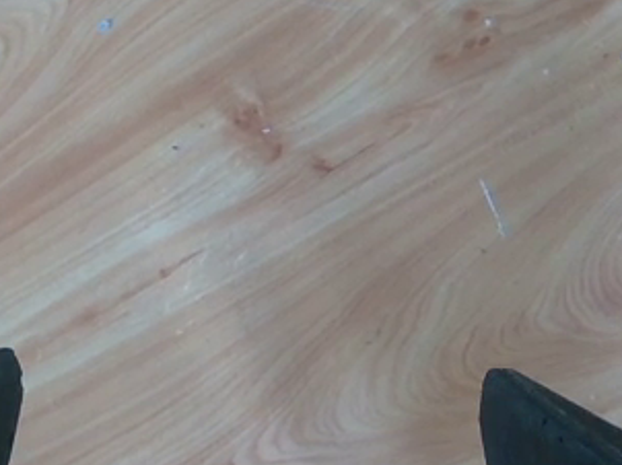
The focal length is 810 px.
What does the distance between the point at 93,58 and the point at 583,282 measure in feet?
0.703

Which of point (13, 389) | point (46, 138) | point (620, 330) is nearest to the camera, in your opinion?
point (13, 389)

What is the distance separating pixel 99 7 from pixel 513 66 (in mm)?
170

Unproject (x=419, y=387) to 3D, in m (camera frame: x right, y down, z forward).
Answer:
(0.040, 0.058, 0.301)

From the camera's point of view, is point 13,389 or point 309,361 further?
point 309,361

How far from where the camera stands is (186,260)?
32.2 cm

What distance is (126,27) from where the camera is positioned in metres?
0.336

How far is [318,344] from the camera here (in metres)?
0.309

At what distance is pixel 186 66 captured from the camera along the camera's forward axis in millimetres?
329

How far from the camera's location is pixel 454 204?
0.305m

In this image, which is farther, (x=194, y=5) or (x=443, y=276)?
(x=194, y=5)

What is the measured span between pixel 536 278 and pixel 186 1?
0.580 ft

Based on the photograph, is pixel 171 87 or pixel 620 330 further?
pixel 171 87

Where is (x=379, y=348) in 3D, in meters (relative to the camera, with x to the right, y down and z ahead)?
(0.026, 0.044, 0.305)

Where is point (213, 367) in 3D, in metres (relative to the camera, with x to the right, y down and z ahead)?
(-0.039, 0.054, 0.315)

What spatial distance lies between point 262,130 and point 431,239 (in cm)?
7.9

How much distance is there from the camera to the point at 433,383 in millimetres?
300

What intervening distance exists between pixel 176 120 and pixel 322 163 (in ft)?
0.208

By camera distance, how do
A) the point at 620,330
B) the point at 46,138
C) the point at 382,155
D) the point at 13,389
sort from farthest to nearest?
1. the point at 46,138
2. the point at 382,155
3. the point at 620,330
4. the point at 13,389

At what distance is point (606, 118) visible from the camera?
298mm

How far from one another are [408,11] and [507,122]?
0.187 feet

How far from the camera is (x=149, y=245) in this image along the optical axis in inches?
12.80

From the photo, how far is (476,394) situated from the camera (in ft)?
0.974
